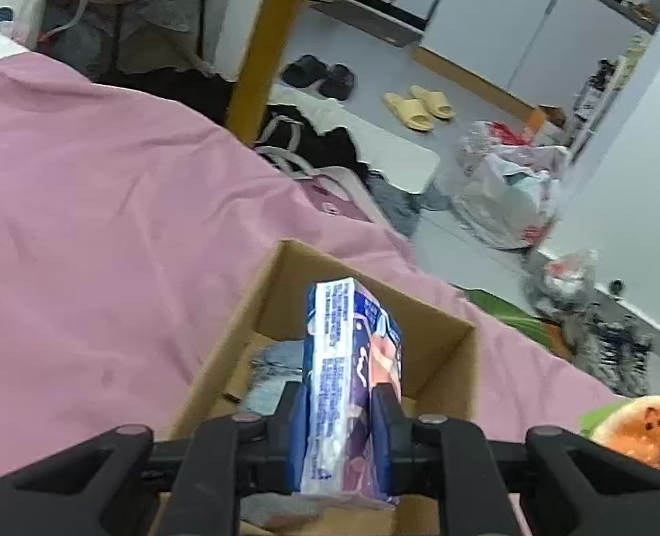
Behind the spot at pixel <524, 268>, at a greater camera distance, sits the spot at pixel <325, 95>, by 1 ft.
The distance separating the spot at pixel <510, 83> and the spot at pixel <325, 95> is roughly 3 ft.
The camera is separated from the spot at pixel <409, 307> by 1 ft.
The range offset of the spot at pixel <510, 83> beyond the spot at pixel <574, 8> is 1 ft.
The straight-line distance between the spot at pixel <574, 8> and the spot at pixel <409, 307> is 7 ft.
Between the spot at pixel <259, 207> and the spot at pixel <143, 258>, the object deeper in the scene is the spot at pixel <259, 207>.
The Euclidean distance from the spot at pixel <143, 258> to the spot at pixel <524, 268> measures 4 ft.
